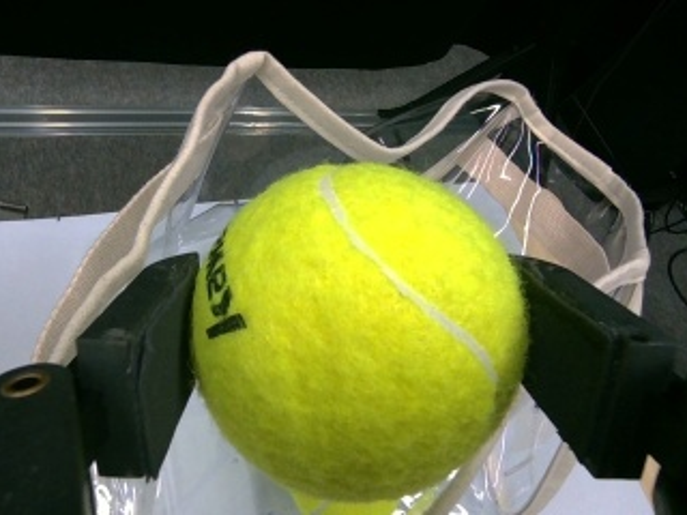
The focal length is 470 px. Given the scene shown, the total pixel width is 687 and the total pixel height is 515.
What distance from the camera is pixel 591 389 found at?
7.5 centimetres

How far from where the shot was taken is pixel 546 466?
0.279 m

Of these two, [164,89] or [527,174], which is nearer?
[527,174]

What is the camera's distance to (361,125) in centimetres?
128.3

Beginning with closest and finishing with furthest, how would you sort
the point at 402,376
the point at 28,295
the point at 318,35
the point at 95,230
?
the point at 402,376
the point at 28,295
the point at 95,230
the point at 318,35

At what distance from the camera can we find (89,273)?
14.4 centimetres

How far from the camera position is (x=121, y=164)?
1.116 metres

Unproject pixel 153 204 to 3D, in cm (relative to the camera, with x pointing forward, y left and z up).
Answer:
(10.0, 4.2, 1.2)

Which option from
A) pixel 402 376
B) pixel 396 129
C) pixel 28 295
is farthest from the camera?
pixel 396 129

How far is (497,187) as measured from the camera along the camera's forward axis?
308mm

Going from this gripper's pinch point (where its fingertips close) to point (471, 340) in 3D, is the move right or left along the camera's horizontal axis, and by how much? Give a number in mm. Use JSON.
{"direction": "right", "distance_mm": 18}

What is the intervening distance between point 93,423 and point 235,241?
0.121ft

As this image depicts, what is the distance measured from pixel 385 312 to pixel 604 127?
1563 mm

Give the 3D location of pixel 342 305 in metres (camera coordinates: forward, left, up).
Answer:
(0.071, 0.000, -0.007)

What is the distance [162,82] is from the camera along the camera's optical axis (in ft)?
4.012

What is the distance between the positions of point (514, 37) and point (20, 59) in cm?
132.6

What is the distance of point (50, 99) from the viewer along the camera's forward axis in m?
1.103

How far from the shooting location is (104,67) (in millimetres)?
1187

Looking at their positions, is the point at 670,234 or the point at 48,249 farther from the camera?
the point at 670,234

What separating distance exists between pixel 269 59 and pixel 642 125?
145.2 centimetres

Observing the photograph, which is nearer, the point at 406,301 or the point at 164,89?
the point at 406,301

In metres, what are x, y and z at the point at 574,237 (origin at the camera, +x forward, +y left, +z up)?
(0.294, -0.140, 0.012)

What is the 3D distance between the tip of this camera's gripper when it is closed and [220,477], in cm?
21.5

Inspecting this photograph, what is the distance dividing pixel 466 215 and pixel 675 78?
1.432m

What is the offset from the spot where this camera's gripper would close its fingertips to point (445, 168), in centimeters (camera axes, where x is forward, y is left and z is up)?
(20.8, -6.7, 6.7)

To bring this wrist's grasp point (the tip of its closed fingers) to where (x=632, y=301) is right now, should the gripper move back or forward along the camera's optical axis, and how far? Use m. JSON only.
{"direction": "forward", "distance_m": 0.089}
